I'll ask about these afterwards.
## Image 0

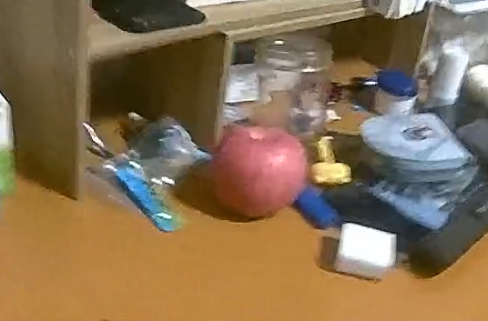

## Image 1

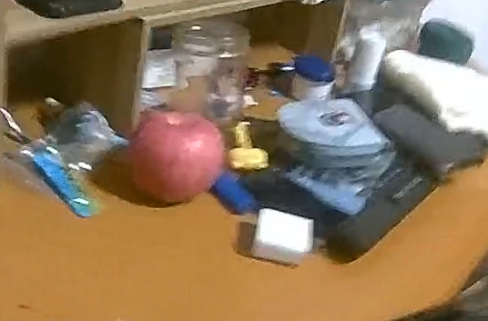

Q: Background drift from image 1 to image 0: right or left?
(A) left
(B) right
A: (B) right
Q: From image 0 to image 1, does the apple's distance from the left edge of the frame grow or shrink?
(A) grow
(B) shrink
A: (B) shrink
